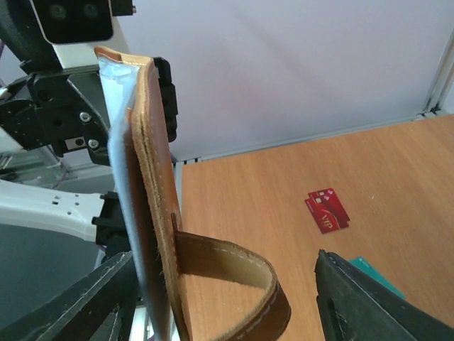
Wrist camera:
Prompt: Gripper-to-small brown wallet alignment offset, please. [cm] Count right and down as positive.
Response: +1.3, +0.3

Prompt: How far does the small brown wallet lie from the point of view of this shot (cm)?
Response: 7.9

